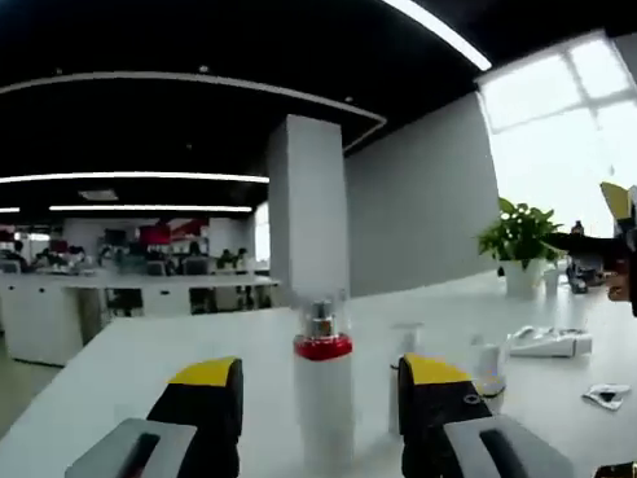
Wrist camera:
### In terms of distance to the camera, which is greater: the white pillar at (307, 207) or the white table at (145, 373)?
The white pillar.

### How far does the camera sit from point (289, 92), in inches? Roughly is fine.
101 in.

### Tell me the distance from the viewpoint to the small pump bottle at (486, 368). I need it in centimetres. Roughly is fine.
15 cm.

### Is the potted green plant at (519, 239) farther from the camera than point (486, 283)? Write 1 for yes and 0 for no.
0

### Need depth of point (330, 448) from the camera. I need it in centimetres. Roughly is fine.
17 cm.

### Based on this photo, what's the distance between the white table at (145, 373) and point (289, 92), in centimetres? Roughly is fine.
282 cm.

